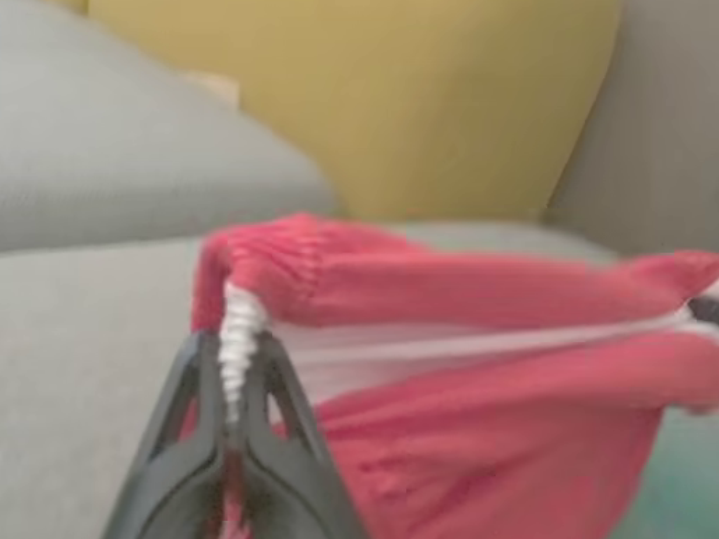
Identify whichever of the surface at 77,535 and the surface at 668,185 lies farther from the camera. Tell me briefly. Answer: I think the surface at 668,185.
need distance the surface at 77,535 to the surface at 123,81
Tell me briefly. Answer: It comes to 0.830 m.
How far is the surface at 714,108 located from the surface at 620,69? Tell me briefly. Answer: Estimated: 0.135 m.
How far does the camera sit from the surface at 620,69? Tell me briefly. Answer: I'd estimate 0.997 m.
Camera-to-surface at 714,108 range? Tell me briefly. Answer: Roughly 0.916 m from the viewpoint.
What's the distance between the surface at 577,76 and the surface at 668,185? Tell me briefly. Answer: The distance is about 0.185 m.
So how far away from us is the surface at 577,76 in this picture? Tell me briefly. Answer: Approximately 0.934 m.
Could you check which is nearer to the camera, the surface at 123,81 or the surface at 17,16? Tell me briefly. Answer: The surface at 123,81 sits closer.
